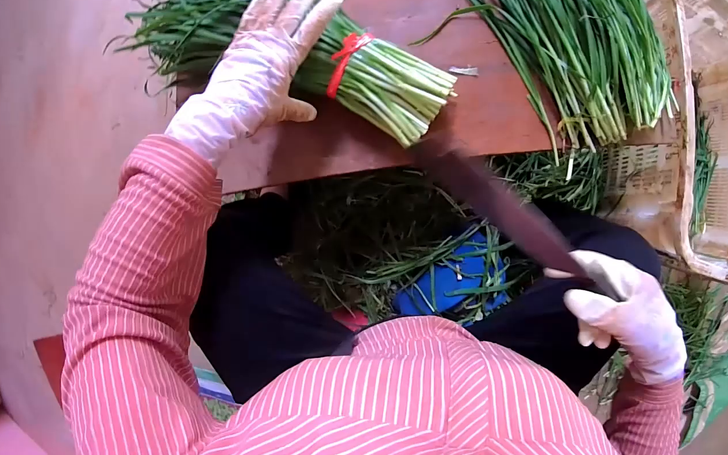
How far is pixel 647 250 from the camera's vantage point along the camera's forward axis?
0.305m

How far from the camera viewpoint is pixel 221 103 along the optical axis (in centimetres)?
26.4

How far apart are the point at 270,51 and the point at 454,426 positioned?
1.103 feet

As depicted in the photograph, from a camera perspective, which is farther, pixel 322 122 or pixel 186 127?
pixel 322 122

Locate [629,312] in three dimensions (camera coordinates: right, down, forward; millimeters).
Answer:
(218, 71, 226)

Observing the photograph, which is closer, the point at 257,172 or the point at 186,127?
the point at 186,127

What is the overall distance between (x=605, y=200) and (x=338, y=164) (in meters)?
0.669

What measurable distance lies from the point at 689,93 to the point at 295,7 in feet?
2.051

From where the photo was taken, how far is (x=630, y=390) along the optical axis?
25.3cm

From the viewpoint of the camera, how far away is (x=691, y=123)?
0.379 metres

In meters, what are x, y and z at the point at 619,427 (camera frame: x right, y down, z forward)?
(0.263, 0.214, 0.253)

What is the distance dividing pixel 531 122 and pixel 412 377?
363mm

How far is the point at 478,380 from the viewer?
22.3 centimetres

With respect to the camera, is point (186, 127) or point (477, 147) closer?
point (186, 127)

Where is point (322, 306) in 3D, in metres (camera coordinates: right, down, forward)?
(-0.089, 0.167, 0.737)

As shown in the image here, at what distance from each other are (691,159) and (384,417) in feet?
1.958

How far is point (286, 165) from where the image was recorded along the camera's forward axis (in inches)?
16.94

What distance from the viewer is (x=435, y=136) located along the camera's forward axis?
42.0cm

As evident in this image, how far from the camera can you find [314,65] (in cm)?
35.3

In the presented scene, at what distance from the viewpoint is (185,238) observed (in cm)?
27.8

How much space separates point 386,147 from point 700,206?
0.985 metres
